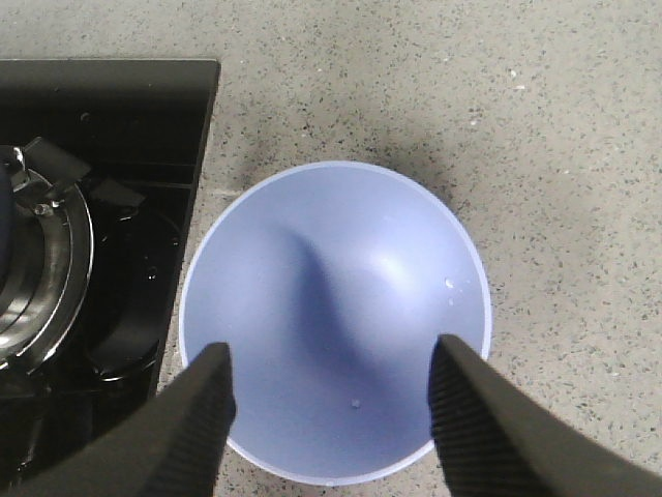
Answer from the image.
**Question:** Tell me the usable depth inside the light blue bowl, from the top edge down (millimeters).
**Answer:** 64

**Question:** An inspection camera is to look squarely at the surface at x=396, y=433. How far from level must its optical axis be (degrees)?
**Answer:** 26

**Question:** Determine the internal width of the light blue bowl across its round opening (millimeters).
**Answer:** 139

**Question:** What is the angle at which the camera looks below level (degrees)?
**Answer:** 71

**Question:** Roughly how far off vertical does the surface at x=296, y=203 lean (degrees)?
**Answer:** 14

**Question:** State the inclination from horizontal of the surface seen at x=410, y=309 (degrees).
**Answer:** 32

